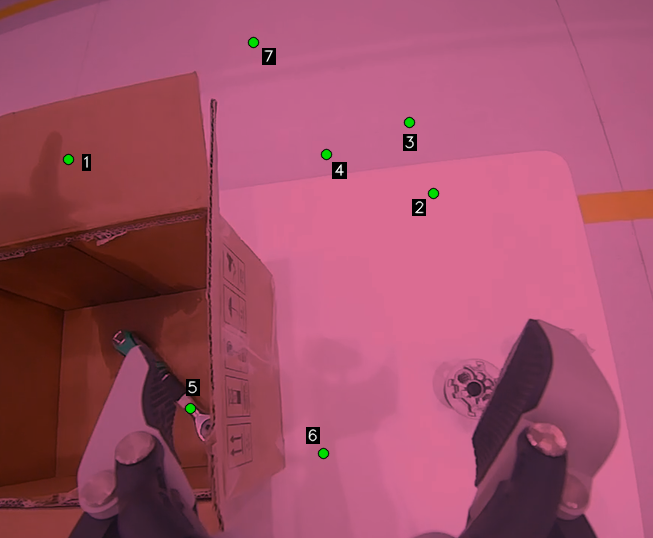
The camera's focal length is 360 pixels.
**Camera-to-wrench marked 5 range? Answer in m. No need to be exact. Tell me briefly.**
Somewhere near 0.41 metres.

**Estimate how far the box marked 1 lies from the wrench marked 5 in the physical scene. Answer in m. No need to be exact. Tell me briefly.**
Estimated: 0.28 metres.

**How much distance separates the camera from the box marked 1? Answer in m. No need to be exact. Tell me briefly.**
0.34 metres, roughly.

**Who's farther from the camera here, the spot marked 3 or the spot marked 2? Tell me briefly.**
It would be the spot marked 3.

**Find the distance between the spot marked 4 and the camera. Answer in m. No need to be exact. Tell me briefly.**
The spot marked 4 sits about 1.26 metres away.

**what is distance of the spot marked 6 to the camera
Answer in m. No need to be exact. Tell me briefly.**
Maybe 0.38 metres.

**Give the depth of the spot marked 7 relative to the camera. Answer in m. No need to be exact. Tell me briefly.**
That's 1.52 metres.

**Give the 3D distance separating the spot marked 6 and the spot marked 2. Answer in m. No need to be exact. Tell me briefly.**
0.34 metres

